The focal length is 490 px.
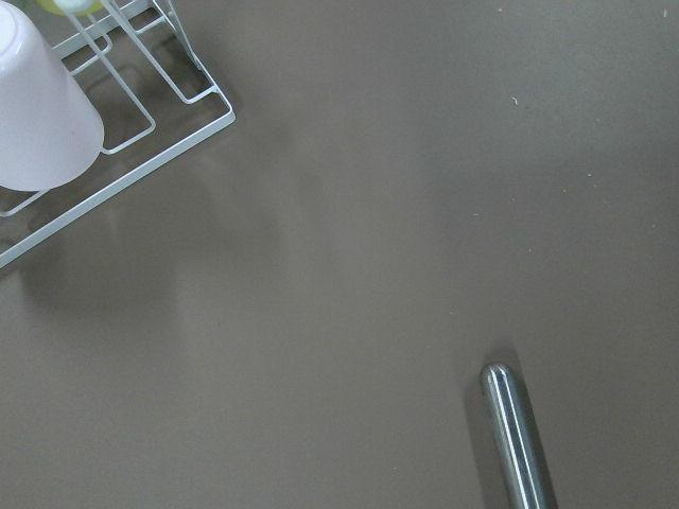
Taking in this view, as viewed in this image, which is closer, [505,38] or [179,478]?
[179,478]

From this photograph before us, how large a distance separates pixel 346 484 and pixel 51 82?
30.3cm

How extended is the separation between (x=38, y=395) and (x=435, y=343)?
285mm

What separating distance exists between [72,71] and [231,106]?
127 millimetres

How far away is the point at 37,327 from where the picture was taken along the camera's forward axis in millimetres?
357

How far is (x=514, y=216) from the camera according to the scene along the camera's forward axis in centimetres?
38.4

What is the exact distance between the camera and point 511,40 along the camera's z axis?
417 millimetres

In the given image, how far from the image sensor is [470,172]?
39.1 centimetres

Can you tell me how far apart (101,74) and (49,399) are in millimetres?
254

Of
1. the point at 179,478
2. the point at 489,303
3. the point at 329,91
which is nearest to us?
the point at 179,478

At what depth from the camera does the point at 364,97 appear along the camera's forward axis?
402mm

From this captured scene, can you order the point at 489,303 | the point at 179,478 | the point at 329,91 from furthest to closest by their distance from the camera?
the point at 329,91 → the point at 489,303 → the point at 179,478

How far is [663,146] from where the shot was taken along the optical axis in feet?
1.31

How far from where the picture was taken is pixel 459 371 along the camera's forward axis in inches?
14.11

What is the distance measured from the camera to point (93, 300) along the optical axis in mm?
362

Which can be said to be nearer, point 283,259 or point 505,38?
point 283,259

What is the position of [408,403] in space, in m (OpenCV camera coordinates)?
(0.049, 0.104, 0.353)

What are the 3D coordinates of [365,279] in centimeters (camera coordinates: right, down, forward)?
(1.9, 1.7, 37.1)

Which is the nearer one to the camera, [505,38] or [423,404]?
[423,404]

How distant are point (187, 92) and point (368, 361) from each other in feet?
0.84

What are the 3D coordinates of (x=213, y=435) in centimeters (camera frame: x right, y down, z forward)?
(-8.8, 12.4, 34.5)

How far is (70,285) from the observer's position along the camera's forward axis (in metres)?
0.36

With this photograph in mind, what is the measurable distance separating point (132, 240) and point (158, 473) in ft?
0.55
